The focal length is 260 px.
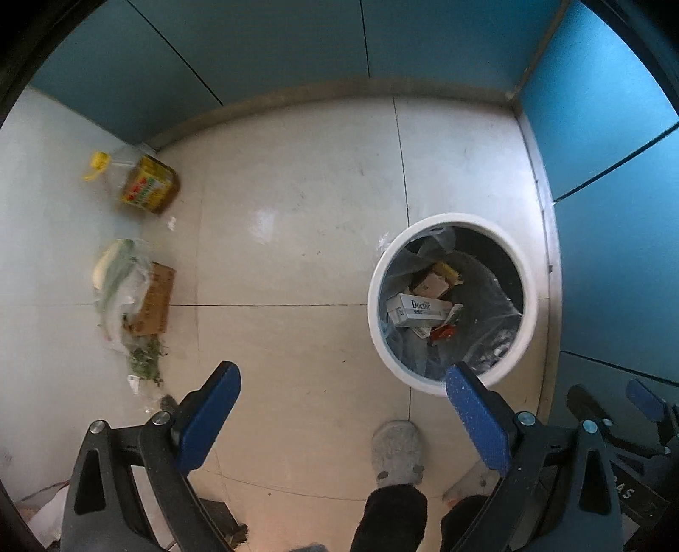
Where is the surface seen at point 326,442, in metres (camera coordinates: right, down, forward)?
(-0.036, 0.399, 0.588)

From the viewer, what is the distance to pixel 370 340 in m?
0.581

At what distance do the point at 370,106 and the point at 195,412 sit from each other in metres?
0.775

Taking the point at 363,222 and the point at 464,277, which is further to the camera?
the point at 363,222

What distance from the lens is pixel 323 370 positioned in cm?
59.4

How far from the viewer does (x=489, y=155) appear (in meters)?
0.544

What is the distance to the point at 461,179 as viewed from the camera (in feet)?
1.828

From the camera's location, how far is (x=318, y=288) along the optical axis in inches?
23.63

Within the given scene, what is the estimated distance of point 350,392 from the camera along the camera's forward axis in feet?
1.913

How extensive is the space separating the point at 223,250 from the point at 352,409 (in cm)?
53.0

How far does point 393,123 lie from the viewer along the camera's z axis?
0.583 metres

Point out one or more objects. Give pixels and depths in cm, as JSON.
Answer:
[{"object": "cardboard box", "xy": [154, 299], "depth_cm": 59.3}]

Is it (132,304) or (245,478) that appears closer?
(132,304)

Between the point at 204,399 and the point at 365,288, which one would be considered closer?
the point at 204,399

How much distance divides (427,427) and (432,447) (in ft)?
0.226

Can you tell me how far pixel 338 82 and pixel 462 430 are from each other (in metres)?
0.958

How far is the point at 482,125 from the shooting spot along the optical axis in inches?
21.46

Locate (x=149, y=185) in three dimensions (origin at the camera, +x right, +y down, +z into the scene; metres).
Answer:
(-0.549, -0.297, 0.549)
